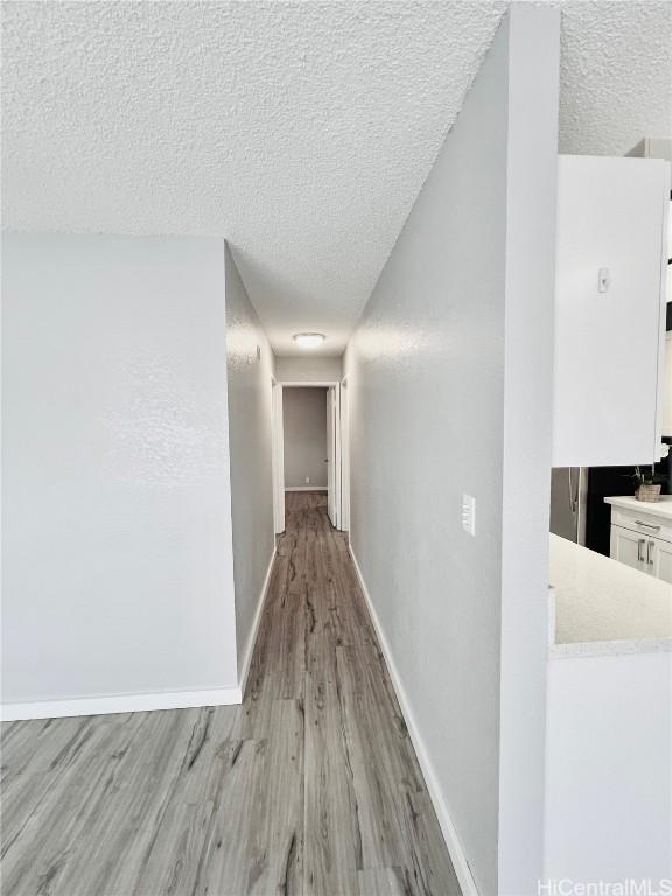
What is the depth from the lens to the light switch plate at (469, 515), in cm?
116.5
